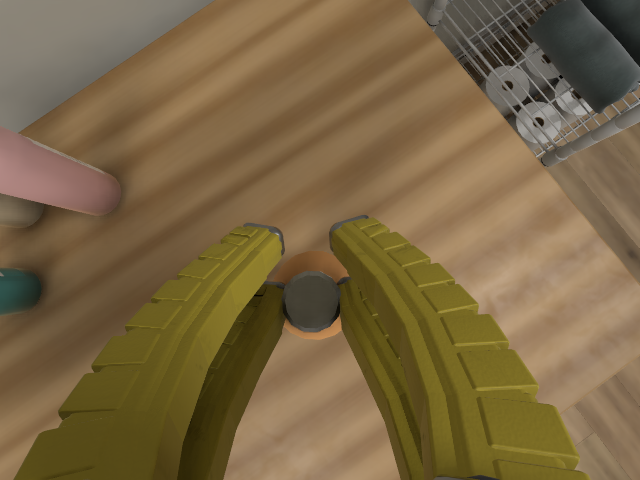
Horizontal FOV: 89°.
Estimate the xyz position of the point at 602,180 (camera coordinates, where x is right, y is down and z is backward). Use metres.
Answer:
(1.067, -0.225, -1.227)

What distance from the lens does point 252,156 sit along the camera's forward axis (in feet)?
1.204

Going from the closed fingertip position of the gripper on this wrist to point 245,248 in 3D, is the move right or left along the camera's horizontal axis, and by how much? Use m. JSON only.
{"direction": "left", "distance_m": 0.023}

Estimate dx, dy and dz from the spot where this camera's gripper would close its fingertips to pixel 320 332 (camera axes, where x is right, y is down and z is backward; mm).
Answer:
(5, 37, -29)

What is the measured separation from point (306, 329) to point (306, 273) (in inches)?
0.95

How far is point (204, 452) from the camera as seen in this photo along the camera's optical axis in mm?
88

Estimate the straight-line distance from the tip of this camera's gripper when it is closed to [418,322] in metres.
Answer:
0.070

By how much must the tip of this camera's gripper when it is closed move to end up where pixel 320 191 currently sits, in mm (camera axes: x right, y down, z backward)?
(5, -67, -214)

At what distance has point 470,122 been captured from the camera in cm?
36.3

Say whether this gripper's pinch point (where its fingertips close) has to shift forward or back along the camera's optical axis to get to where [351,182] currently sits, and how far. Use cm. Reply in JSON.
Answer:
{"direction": "forward", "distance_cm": 21.4}

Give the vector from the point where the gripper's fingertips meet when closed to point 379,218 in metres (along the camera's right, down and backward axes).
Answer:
(0.070, -0.036, -0.209)

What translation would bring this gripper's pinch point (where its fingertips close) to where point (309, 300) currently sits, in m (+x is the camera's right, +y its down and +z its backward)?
(0.000, 0.013, 0.006)

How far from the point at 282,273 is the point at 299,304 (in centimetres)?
4.3

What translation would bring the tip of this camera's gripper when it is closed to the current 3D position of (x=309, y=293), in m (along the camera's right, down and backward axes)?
(0.000, 0.010, 0.005)

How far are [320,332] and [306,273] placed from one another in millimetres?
49

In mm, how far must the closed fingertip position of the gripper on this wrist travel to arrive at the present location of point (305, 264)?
30

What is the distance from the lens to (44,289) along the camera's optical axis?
360 millimetres

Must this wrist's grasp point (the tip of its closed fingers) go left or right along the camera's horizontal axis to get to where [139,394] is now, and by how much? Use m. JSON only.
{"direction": "left", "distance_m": 0.034}

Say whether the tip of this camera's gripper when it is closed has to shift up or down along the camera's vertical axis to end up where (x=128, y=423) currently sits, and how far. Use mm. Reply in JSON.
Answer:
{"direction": "down", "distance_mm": 23}

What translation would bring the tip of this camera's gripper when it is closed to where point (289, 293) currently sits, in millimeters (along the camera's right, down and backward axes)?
(-9, 10, 5)
